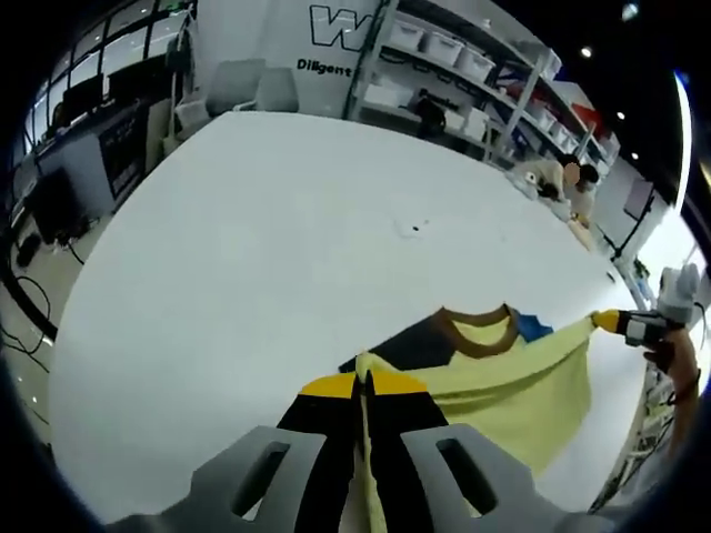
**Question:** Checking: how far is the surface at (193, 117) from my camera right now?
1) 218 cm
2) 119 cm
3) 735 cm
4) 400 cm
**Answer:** 2

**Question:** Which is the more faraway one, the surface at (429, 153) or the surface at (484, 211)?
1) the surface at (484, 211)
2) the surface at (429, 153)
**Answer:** 2

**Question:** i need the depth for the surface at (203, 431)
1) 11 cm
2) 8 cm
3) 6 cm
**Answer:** 1

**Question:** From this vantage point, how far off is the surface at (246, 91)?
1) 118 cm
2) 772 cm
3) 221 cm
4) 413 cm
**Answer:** 1

